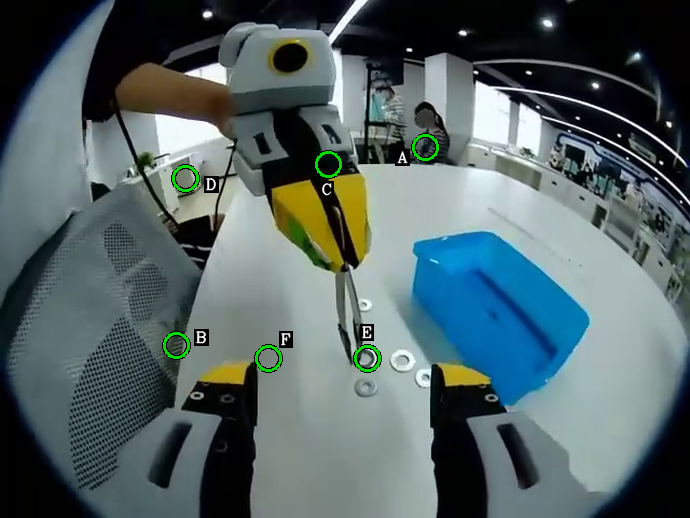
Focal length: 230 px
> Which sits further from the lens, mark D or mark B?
Mark D is further.
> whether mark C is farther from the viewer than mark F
No.
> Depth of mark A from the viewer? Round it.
It's 79 inches away.
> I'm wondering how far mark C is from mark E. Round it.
About 6 inches.
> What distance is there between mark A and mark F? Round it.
They're about 94 inches apart.
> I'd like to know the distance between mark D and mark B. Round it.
Looks like 168 inches.
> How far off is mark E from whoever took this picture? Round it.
Its depth is about 7 inches.
